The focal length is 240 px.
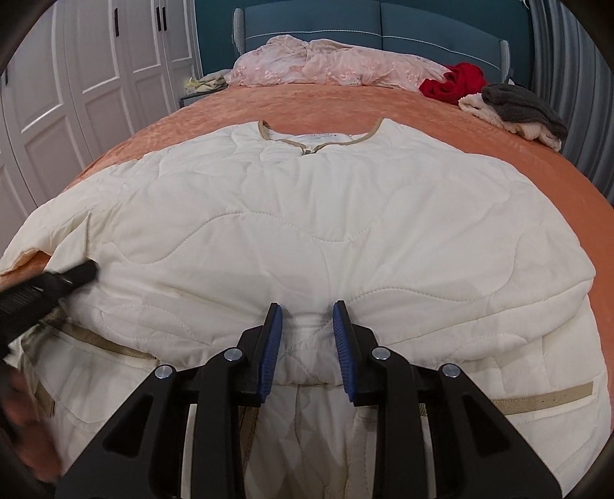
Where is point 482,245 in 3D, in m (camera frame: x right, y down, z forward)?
(0.113, -0.003, 0.121)

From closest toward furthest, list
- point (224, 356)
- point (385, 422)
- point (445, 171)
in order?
1. point (385, 422)
2. point (224, 356)
3. point (445, 171)

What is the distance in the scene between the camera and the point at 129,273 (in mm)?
124

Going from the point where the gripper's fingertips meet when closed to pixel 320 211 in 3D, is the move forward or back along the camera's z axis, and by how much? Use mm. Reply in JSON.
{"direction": "forward", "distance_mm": 25}

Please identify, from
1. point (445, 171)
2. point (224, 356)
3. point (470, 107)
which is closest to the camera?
point (224, 356)

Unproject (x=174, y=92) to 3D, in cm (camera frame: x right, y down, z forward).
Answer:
(-94.5, -112.3, 121.9)

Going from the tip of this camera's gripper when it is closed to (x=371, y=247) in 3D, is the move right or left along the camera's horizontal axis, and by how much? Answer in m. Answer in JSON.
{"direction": "right", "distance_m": 0.036}

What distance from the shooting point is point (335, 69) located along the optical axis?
0.841 metres

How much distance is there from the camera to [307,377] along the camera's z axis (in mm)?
98

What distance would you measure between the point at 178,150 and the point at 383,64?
1.062m

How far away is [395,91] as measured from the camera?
76.5cm

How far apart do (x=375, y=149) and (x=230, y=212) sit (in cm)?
16.1

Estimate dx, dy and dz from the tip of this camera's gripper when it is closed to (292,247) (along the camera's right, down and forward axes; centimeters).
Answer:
(-0.9, -3.8, 0.8)

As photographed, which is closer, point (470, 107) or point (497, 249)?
point (497, 249)

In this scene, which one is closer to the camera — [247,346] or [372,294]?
[247,346]

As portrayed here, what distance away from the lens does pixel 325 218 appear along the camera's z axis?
15.0 centimetres

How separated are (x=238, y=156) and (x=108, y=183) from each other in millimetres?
182

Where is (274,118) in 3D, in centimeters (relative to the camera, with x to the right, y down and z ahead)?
(-6.4, -26.2, 42.0)

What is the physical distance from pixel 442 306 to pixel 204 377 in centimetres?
10.9

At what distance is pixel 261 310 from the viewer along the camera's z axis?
0.114 meters

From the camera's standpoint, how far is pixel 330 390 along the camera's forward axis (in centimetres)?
9.5

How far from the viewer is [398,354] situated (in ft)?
0.242

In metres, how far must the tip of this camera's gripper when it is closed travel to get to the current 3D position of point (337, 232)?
0.052

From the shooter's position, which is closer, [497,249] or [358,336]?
[358,336]

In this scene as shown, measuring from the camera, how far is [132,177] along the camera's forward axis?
0.217m

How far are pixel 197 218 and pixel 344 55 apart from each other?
1.192 meters
